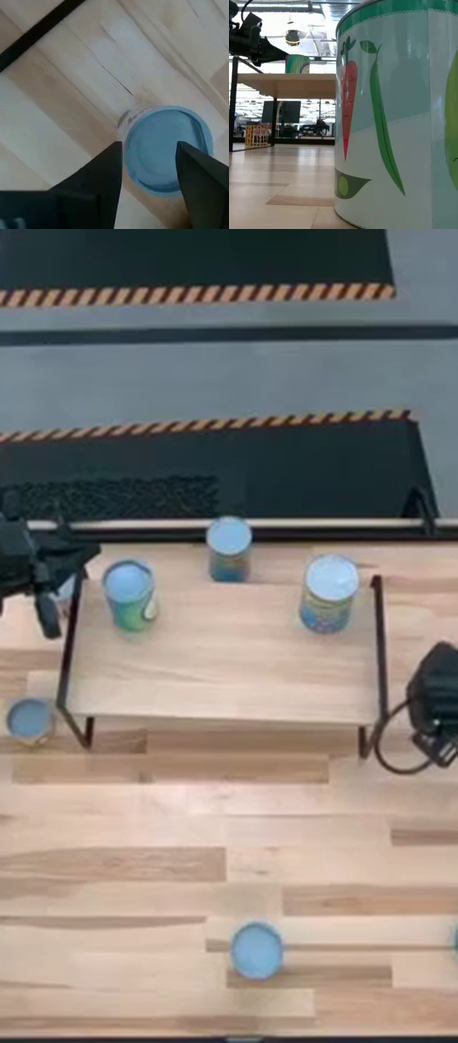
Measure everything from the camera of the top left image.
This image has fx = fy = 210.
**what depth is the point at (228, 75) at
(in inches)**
roughly 7.7 inches

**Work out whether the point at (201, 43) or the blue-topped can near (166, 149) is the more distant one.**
the point at (201, 43)

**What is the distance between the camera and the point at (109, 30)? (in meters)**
roughly 0.182 meters

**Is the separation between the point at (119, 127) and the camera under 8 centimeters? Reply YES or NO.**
NO

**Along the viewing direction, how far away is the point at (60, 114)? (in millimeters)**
roughly 186 millimeters

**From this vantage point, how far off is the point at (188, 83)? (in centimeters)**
roughly 19.3 centimeters

